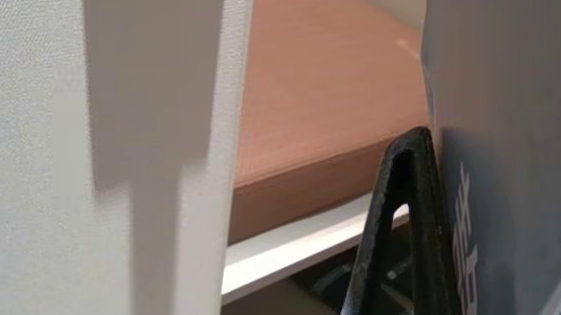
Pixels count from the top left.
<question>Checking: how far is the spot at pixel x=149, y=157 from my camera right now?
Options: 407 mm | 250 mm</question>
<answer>407 mm</answer>
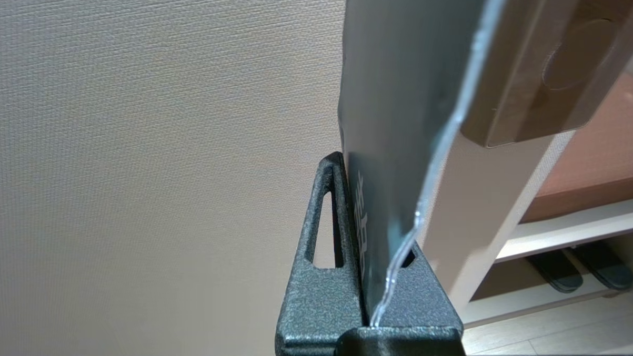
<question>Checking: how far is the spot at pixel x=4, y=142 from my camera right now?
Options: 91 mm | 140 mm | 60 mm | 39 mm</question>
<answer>140 mm</answer>
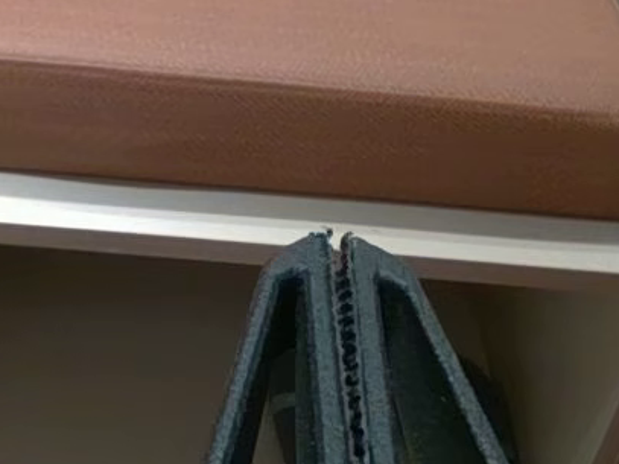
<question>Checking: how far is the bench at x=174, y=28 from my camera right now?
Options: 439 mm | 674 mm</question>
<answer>674 mm</answer>
